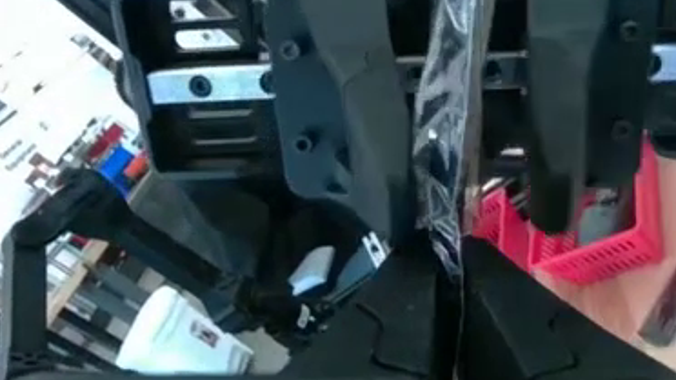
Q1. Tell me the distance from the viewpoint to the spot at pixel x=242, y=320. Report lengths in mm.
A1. 847

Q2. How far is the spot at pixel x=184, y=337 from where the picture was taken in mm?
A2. 2999

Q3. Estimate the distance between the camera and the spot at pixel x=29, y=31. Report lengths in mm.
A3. 4133

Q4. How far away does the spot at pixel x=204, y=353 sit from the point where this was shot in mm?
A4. 3061

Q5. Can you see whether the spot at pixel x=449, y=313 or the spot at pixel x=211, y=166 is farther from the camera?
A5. spot at pixel x=211, y=166

